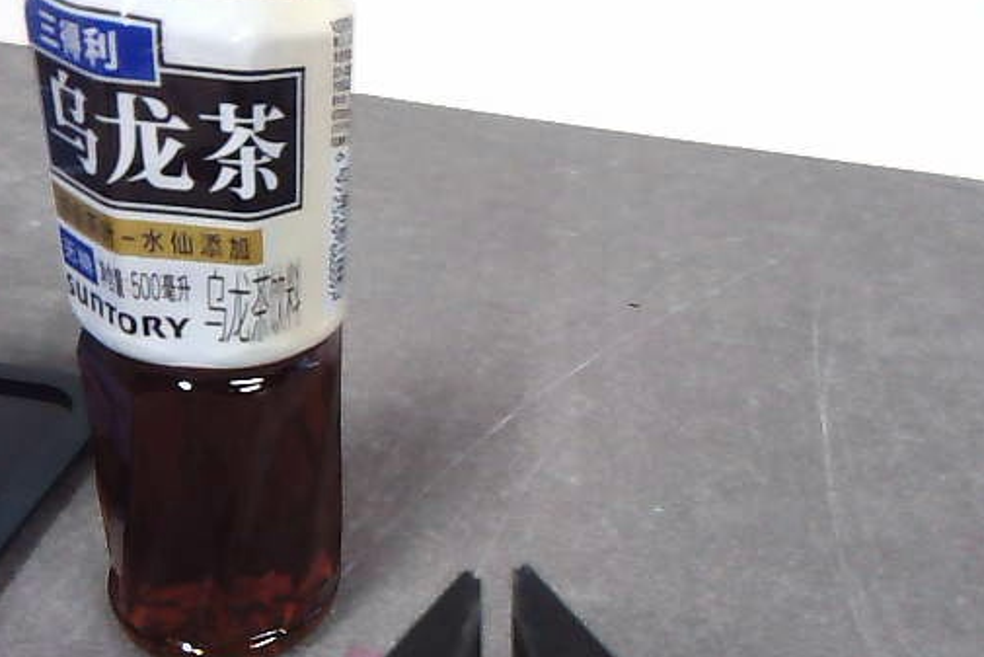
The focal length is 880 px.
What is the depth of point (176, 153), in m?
0.160
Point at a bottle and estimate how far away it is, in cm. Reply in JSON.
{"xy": [193, 41], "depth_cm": 15.1}
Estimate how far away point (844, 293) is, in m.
0.494
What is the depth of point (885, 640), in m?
0.281
